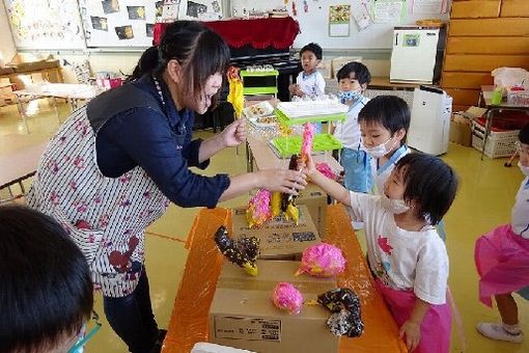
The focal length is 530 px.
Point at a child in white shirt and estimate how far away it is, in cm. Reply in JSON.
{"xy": [352, 129], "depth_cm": 291.3}
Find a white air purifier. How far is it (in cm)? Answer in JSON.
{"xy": [429, 120], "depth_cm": 412.4}
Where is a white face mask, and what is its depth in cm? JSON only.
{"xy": [379, 150], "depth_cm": 219.9}
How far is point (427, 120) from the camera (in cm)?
414.4
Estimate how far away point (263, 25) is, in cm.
480.6
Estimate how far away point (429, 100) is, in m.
4.090
